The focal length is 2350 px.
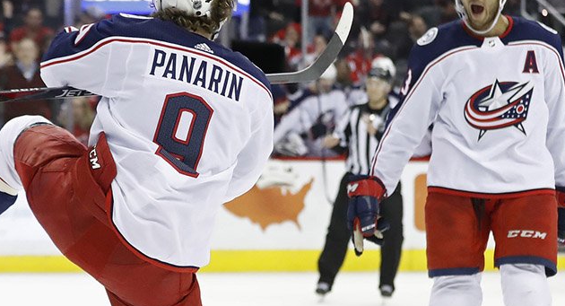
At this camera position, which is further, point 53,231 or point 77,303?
point 77,303

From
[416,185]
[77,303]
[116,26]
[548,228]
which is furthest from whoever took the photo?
[416,185]

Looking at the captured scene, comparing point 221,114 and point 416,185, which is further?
point 416,185

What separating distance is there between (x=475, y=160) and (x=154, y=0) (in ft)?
5.61

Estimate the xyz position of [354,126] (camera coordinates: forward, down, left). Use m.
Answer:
(14.48, -0.17, -0.44)

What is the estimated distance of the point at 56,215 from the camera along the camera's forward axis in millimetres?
5834

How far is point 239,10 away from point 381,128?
4.54 metres

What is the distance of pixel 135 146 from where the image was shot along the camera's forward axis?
5683mm

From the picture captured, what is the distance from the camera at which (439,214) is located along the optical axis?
7446mm

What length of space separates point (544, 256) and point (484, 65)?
25.3 inches

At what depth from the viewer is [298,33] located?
18015mm

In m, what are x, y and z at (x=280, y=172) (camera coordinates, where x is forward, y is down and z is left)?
(16.96, 0.14, 0.02)

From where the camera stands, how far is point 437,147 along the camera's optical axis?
7605mm

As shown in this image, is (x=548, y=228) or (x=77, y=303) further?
(x=77, y=303)

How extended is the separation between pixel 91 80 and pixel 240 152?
720 mm

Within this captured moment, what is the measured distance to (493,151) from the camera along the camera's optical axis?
7333 millimetres

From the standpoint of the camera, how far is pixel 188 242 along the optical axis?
232 inches

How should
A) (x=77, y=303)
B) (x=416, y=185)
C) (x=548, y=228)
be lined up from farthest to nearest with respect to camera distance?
(x=416, y=185), (x=77, y=303), (x=548, y=228)

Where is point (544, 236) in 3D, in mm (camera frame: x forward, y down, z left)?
(7161, 253, -797)

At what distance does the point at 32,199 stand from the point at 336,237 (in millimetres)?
8679

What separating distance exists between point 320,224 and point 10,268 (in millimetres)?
2279

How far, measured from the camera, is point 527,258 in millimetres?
7086

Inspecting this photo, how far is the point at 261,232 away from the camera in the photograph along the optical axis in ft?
55.3
